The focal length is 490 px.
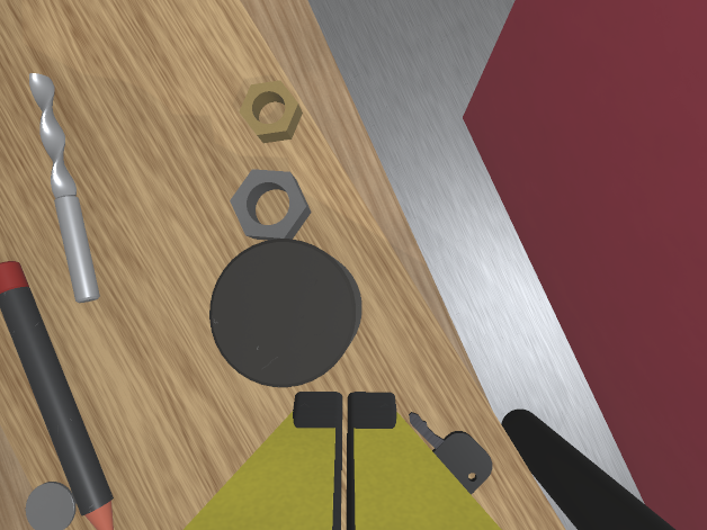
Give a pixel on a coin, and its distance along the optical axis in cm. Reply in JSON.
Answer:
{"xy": [51, 508], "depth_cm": 24.7}

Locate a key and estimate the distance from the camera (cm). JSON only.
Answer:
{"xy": [457, 454], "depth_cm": 23.5}

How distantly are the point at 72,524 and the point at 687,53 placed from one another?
0.582m

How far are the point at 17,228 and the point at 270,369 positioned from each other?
0.171 m

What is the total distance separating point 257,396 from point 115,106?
0.169m

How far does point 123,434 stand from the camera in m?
0.249

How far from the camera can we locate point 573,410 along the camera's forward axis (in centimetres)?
112.0

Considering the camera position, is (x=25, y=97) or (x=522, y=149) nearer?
(x=25, y=97)

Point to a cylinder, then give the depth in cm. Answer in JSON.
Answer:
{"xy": [284, 312], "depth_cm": 19.0}

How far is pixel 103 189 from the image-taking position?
25.7 centimetres

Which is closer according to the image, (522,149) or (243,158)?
(243,158)

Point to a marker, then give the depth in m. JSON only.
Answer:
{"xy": [53, 396], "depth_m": 0.238}

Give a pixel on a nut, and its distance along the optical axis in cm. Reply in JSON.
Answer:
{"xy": [256, 191], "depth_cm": 24.1}

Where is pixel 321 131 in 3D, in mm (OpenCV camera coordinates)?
(-16, -69, 252)

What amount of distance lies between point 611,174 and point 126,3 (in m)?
0.608

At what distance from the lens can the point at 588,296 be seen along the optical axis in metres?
0.904

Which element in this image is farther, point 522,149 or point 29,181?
point 522,149

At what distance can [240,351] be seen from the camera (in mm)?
190

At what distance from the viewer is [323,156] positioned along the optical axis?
25.0cm

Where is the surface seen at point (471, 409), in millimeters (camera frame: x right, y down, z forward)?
(57, 70, 239)

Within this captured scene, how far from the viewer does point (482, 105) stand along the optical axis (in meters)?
1.006

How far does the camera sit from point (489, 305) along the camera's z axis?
3.753 feet
